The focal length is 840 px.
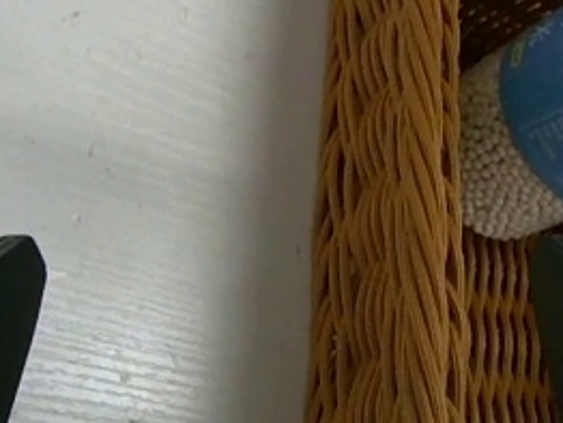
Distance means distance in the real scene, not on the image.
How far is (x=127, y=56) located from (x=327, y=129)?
2.49 inches

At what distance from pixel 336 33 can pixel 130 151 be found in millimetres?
81

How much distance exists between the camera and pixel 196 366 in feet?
0.717

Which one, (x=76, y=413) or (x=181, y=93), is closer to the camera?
(x=76, y=413)

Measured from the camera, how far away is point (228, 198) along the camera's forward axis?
0.240 m

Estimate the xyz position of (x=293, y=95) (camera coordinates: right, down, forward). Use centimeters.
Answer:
(0.4, -3.7, 26.4)

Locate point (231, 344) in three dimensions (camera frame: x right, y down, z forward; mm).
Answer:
(-13, 35, 225)

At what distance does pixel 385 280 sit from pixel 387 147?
35 mm

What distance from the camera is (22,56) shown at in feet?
0.730

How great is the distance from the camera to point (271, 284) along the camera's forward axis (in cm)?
23.7

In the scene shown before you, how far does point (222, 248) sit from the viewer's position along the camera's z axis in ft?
0.767

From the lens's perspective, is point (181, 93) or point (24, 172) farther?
point (181, 93)

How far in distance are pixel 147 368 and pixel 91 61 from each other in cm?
8.5

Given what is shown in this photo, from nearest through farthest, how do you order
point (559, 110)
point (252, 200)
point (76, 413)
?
point (76, 413)
point (559, 110)
point (252, 200)

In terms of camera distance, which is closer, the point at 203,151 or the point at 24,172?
the point at 24,172

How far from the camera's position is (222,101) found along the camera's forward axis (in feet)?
0.819

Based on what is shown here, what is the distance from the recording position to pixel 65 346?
204mm

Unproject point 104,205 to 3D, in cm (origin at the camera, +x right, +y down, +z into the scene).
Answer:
(-4.6, -0.2, 22.0)

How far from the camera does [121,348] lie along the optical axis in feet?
0.691

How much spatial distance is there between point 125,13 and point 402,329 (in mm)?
124

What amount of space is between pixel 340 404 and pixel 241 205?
63 millimetres

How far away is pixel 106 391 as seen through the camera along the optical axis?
205mm

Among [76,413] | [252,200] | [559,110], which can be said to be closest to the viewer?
[76,413]
